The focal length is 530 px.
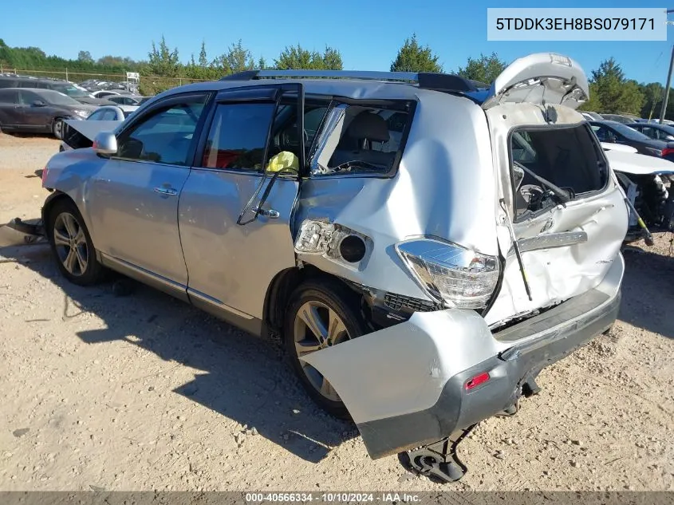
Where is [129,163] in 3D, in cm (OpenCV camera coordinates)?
(-161, -69, 415)

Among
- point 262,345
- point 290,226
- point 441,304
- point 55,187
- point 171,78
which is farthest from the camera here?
point 171,78

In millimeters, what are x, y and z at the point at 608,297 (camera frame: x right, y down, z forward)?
(1585, 261, 3125)

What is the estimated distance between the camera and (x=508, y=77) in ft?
8.11

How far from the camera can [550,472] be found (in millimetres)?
2693

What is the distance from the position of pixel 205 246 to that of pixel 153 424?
110 centimetres

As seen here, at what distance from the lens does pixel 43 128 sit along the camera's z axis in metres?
17.6

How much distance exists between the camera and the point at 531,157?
364 cm

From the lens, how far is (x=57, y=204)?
193 inches

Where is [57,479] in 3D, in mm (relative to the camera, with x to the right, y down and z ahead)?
(-1353, 1102, 2592)

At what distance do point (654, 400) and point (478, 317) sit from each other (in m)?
1.80

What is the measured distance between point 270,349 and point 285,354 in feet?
0.45

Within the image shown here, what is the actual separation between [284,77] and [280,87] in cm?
57

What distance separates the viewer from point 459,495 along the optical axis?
253 centimetres

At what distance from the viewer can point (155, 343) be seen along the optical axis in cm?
389

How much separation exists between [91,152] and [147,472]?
3.06 meters

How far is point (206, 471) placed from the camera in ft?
8.77

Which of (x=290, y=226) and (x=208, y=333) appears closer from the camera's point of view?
(x=290, y=226)

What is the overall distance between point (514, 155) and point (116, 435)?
9.14ft

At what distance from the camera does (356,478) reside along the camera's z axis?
104 inches

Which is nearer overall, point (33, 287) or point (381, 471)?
point (381, 471)

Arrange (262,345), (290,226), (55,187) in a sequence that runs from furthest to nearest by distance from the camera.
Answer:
(55,187), (262,345), (290,226)

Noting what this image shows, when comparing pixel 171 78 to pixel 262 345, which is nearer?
pixel 262 345
